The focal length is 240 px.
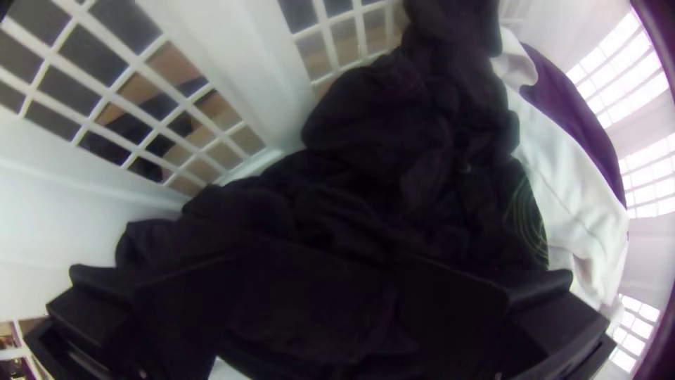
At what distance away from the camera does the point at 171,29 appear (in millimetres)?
72

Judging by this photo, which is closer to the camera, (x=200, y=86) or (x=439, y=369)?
(x=439, y=369)

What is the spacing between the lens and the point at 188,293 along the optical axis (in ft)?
0.200

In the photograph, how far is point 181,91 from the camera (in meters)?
0.109

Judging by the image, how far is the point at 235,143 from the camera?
0.521 feet

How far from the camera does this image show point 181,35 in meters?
0.078

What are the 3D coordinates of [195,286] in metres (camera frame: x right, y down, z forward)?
(-0.039, 0.029, 0.065)

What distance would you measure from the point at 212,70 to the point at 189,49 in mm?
18

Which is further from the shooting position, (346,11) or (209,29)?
(346,11)

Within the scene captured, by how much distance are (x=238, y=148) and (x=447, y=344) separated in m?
0.159

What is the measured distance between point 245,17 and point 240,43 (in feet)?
0.047

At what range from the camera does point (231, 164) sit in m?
0.168

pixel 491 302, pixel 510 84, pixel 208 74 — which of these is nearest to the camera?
pixel 491 302

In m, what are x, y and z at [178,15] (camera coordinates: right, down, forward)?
(-0.060, -0.076, 0.068)

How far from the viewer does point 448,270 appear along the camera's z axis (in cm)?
6.5

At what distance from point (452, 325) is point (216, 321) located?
81 millimetres

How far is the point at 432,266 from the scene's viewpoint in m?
0.074

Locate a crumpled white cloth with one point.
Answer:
(570, 183)
